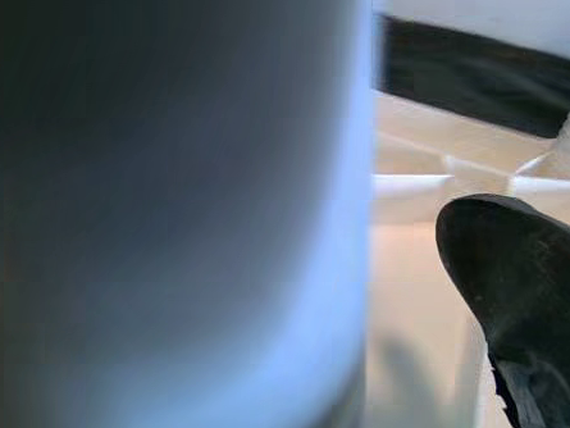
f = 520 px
(1) Range to the leg at <123, 167>? No need to be exact. Say it as you would aloud.
Solution: Eighty-two millimetres.
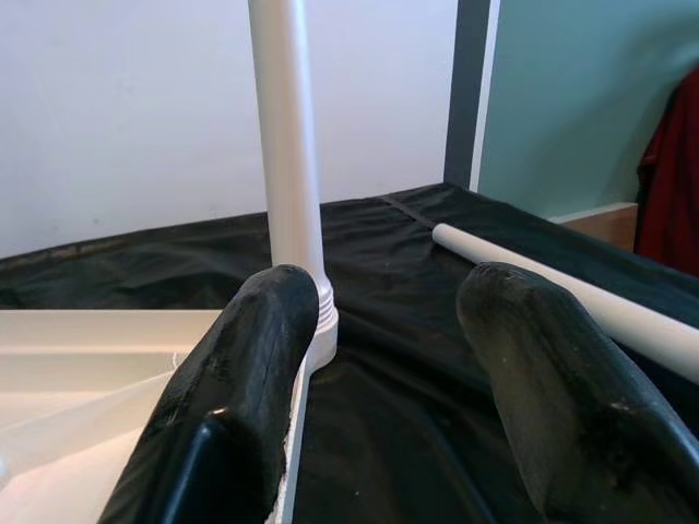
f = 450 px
(2) Range to point <403, 466>? No need to be exact. Say it as you would aloud.
Solution: Two hundred sixty-two millimetres.
